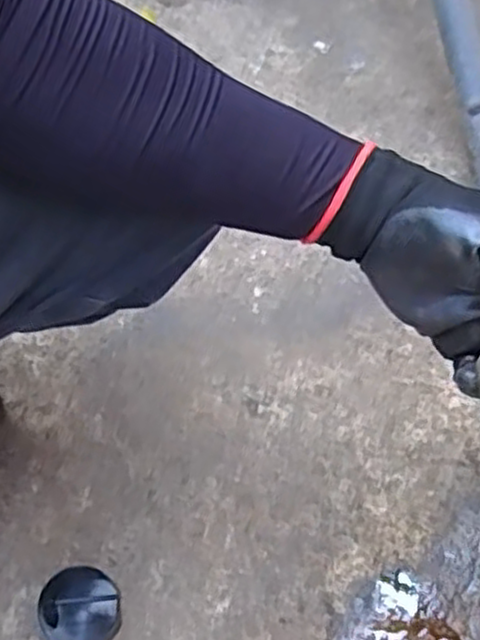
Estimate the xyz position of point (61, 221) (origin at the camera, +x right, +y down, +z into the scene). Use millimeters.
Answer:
(-97, -53, 407)

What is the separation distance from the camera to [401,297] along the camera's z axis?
408 millimetres

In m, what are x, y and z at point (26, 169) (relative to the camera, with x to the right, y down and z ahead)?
(-0.106, -0.074, 0.371)

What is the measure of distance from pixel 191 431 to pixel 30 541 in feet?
0.570

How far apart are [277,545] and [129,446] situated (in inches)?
6.43

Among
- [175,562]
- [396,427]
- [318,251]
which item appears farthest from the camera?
[318,251]

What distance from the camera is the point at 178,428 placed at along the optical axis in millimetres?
688

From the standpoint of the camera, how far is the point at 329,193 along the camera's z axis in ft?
1.300

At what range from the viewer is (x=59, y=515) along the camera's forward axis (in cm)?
64.4

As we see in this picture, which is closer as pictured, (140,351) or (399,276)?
(399,276)

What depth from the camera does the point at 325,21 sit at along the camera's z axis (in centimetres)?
96.3

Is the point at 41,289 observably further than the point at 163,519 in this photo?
No

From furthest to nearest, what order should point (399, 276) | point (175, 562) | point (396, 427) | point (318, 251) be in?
point (318, 251) → point (396, 427) → point (175, 562) → point (399, 276)

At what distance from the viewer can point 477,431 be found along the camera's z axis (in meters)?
0.695

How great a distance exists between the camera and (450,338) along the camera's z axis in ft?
1.369

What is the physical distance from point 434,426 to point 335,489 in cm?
11.7

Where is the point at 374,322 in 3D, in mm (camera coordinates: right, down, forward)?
(136, 3, 747)

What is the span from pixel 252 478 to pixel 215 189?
1.139ft

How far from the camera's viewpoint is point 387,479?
0.674 meters

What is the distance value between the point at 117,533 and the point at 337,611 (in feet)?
0.667

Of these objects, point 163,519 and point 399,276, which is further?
point 163,519

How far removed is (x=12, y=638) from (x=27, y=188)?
398 mm

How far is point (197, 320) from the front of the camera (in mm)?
742
